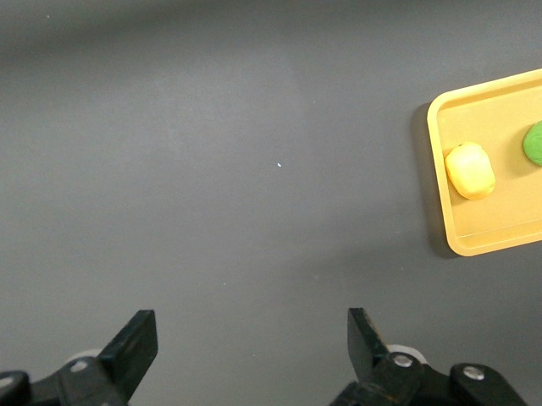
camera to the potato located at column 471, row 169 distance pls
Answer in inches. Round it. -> 19 inches
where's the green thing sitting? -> In the yellow tray
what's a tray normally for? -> It's used to hold or carry small items together.
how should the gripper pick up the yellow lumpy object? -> Close gently around its narrower sides and lift straight up so it clears the rim.
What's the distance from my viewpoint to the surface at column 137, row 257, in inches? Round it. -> 22 inches
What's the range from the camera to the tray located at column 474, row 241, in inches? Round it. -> 21 inches
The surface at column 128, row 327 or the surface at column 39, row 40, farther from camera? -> The surface at column 39, row 40
